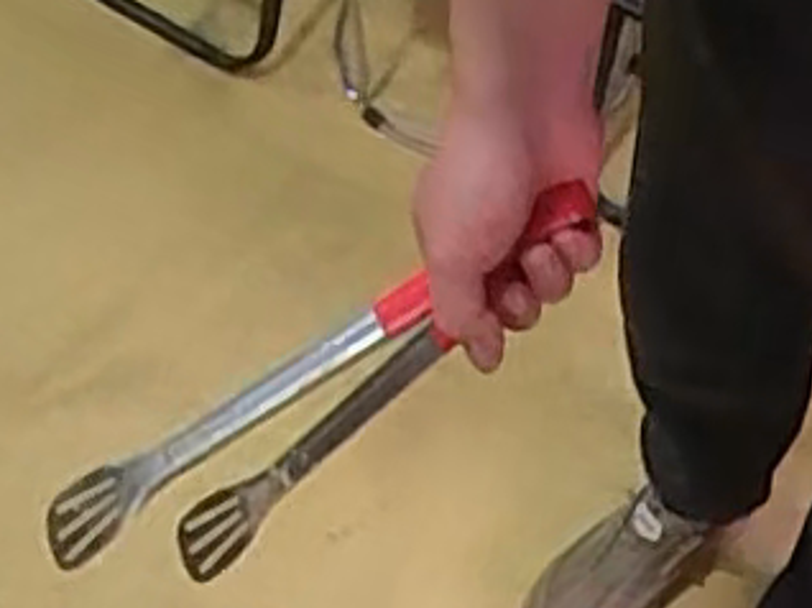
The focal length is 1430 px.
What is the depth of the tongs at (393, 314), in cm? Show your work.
Endpoints: (56, 564), (598, 226)
True size ≈ 31.6 cm
Size in pixels = sqrt((598 - 56)^2 + (564 - 226)^2) = 639 px
Distance = focal length * true size / size in pixels = 1430 * 31.6 / 639 = 70.7 cm
